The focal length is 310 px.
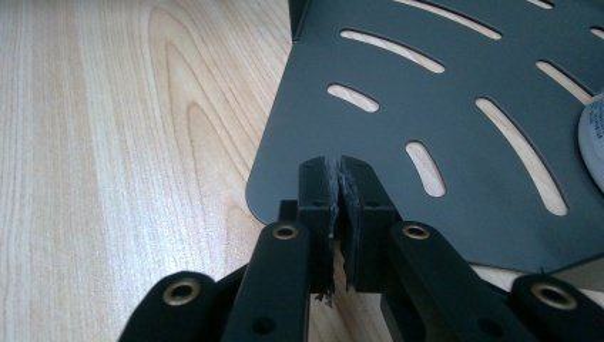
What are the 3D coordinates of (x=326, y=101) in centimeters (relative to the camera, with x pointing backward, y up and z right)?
(-14.0, 3.2, 1.2)

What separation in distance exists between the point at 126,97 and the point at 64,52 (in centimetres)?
5.9

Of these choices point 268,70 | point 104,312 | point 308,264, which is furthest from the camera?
point 268,70

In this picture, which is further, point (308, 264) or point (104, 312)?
point (104, 312)

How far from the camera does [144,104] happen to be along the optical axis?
0.147m

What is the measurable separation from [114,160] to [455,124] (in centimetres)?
14.5

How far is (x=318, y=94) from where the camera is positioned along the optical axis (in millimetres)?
142

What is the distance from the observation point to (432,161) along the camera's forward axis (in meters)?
0.121

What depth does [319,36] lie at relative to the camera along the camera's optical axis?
0.162m

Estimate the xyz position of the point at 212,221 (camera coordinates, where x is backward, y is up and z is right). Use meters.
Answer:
(-0.115, -0.019, -0.033)

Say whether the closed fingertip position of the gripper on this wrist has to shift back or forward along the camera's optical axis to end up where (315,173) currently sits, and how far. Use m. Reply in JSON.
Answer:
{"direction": "back", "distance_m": 0.024}

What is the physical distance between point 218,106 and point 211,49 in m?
0.042

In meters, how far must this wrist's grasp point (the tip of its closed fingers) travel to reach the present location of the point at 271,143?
0.034

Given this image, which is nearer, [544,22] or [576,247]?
[576,247]

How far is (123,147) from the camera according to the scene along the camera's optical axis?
134mm

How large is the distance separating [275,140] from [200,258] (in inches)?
2.17

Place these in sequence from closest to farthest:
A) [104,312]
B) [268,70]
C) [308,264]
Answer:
[308,264]
[104,312]
[268,70]

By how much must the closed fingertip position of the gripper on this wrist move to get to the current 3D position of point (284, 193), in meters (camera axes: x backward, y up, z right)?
(-0.006, 0.000, -0.015)

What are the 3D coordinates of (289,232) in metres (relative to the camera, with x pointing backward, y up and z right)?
(-0.072, -0.014, -0.003)

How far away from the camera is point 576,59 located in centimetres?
14.5

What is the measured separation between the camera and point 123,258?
0.359 ft

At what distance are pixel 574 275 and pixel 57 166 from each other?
193mm

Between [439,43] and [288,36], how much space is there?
0.078 m

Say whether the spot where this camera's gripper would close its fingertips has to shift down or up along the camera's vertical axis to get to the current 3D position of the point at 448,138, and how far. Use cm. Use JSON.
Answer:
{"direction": "up", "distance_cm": 2.2}

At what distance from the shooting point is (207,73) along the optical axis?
15.5 cm

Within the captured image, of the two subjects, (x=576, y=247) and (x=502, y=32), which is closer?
(x=576, y=247)

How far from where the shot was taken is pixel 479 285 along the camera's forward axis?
5.3cm
